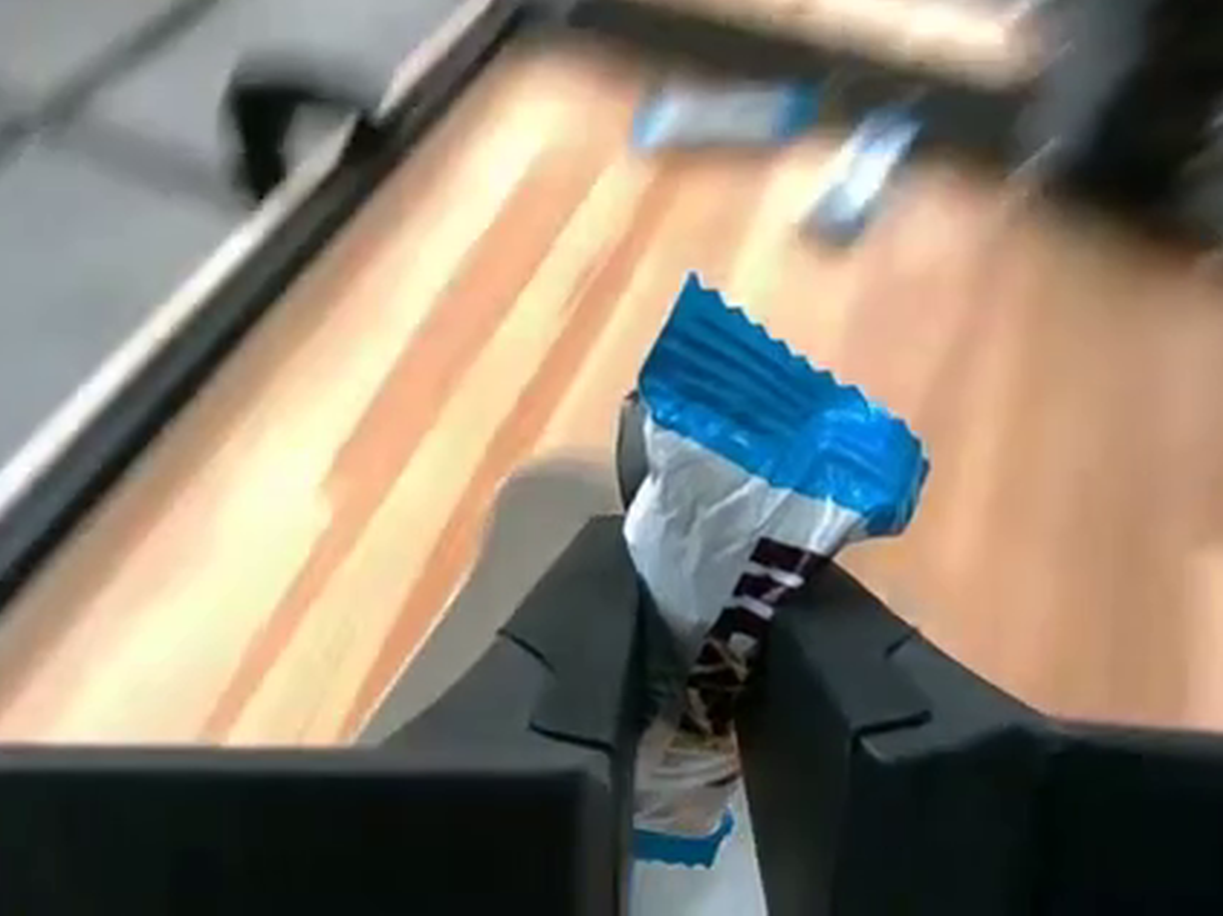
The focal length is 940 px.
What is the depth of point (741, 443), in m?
0.083
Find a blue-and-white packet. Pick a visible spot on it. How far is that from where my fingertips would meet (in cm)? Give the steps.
Where the fingertips would meet: pixel (679, 567), depth ≈ 11.0 cm
Blue-and-white packet: pixel (698, 117), depth ≈ 52.8 cm
Forward = object depth - fingertip depth = 52.8 - 11.0 = 41.8 cm
Right of the fingertips ≈ 4.9 cm
Down from the fingertips ≈ -18.0 cm
Distance = √(forward² + right² + down²) = √(41.8² + 4.9² + (-18.0)²) = 45.8 cm
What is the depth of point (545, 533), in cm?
29.5
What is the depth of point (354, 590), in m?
0.348
